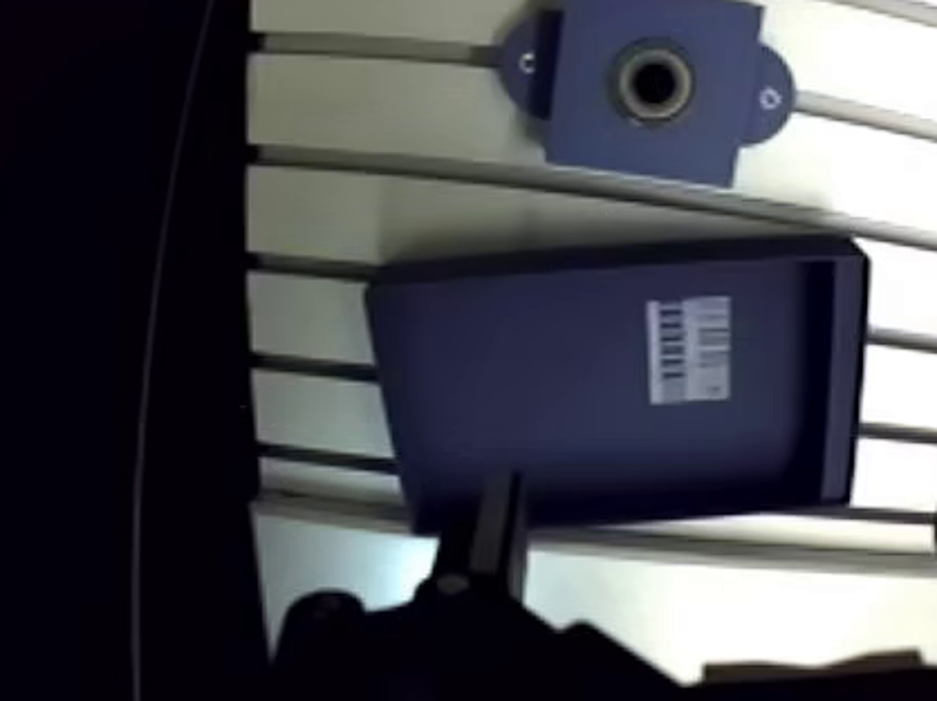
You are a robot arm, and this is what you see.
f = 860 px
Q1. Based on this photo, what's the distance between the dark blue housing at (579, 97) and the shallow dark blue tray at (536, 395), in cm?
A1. 14.1 centimeters

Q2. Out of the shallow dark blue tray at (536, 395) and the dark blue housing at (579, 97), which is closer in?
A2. the dark blue housing

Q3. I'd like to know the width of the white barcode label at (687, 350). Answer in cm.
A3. 3.7 centimeters

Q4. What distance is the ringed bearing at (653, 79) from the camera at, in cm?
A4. 31.2 centimeters

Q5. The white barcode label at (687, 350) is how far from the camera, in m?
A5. 0.382 meters

